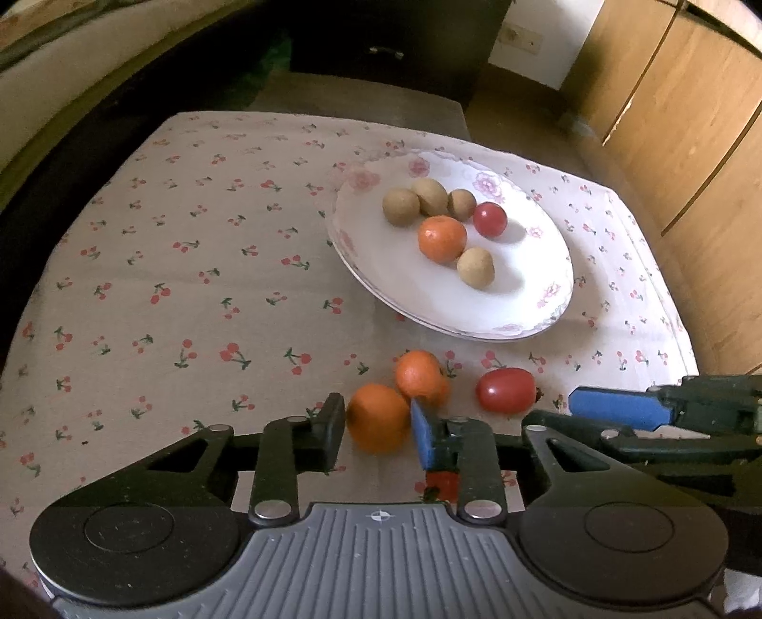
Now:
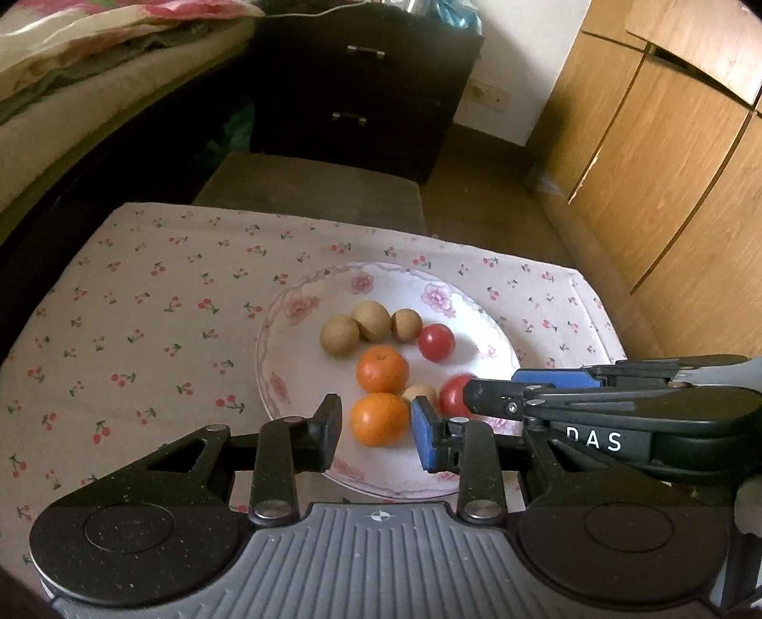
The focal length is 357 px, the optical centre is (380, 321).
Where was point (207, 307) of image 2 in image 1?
[270, 186]
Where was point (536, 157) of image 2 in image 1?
[569, 102]
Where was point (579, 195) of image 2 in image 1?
[613, 138]
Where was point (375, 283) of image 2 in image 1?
[431, 168]
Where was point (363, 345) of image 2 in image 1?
[422, 217]
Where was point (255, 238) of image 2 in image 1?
[313, 134]
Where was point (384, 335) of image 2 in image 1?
[441, 209]
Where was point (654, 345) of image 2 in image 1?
[683, 286]
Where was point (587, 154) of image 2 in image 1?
[621, 99]
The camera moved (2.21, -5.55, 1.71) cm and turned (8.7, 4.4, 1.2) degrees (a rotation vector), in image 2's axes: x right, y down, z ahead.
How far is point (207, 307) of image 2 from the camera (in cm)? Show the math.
In image 1: (270, 186)
Lens distortion: too large to triangulate
Depth ≈ 25.5 cm
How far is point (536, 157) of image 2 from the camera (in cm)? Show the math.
In image 1: (569, 102)
Lens distortion: too large to triangulate
Depth ≈ 117.7 cm
